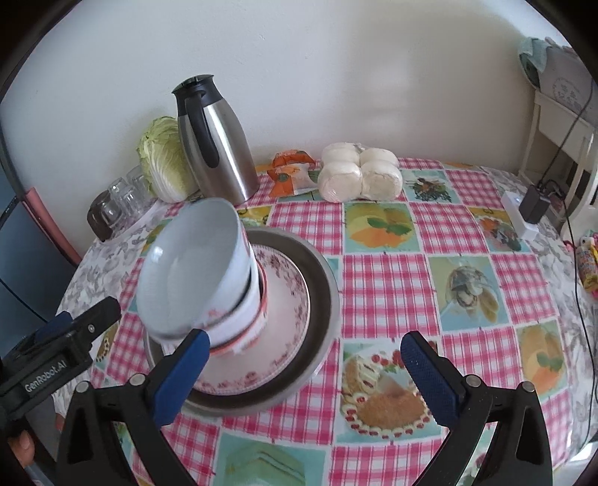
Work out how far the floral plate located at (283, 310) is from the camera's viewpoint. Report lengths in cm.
I'd say 26 cm.
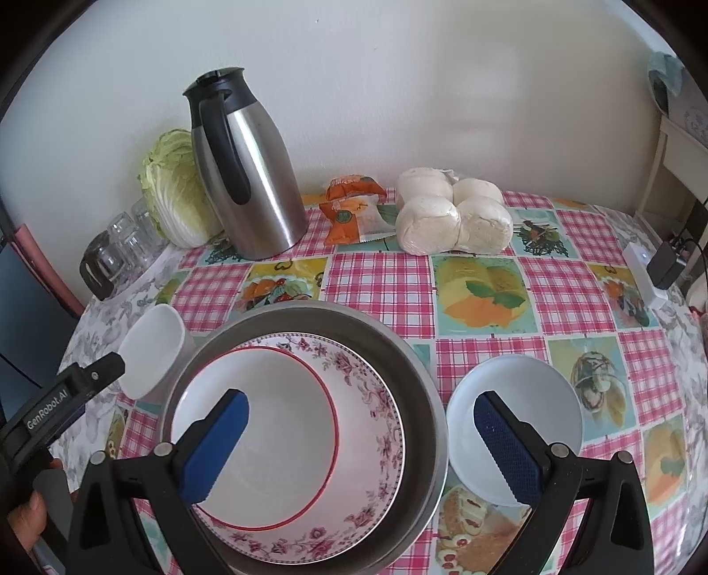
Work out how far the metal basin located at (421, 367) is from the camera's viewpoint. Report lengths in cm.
I'd say 19 cm.
